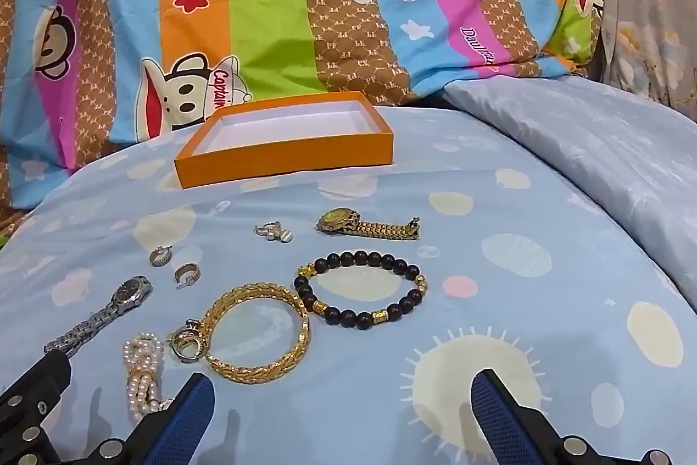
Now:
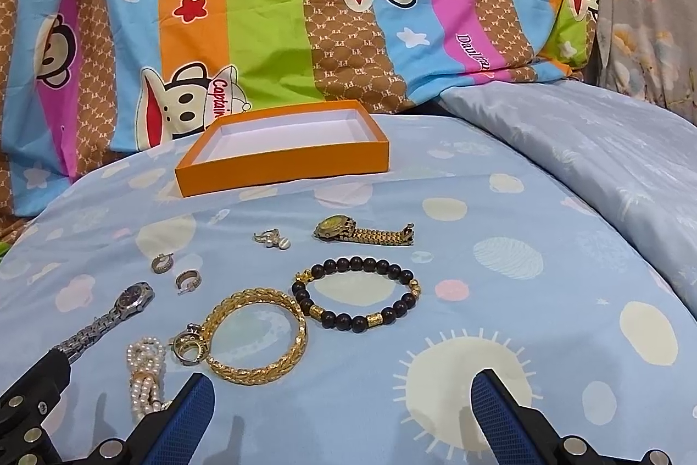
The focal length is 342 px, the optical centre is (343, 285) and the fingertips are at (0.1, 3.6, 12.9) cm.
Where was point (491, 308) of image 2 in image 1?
[498, 305]
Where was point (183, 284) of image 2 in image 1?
[182, 278]
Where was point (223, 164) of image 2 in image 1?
[223, 155]
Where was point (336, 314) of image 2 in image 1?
[340, 310]
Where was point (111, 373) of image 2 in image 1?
[107, 369]
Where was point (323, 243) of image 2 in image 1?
[327, 237]
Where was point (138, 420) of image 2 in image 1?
[137, 420]
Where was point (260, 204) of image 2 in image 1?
[262, 195]
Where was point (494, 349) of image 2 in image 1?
[503, 349]
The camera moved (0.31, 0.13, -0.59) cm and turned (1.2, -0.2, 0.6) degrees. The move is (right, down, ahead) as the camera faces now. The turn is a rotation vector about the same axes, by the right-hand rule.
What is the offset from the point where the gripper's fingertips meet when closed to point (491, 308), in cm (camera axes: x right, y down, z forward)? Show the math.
Match in image 1: (498, 305)
Lens distortion: too large to triangulate
Estimated depth ≈ 17.9 cm
Right of the camera ≈ 8.3 cm
Down from the camera ≈ 1.3 cm
Offset = (right, down, depth) − fingertips = (8.3, 1.3, 17.9) − (0.1, 3.6, 12.9) = (8.2, -2.3, 5.0) cm
Would the fingertips close on that exact spot? no
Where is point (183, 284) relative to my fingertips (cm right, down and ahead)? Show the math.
Match in image 1: (182, 278)
Lens distortion: small
With the camera's turn undone = (182, 278) rotated by (-1.2, 0.2, -0.6) degrees = (183, 287)
Parallax in y = 287 − 284 = 3 px, too small to triangulate
Estimated depth ≈ 21.1 cm
Right of the camera ≈ -10.7 cm
Down from the camera ≈ 0.0 cm
Offset = (right, down, depth) − fingertips = (-10.7, 0.0, 21.1) − (0.1, 3.6, 12.9) = (-10.8, -3.6, 8.2) cm
Would the fingertips close on that exact spot? no
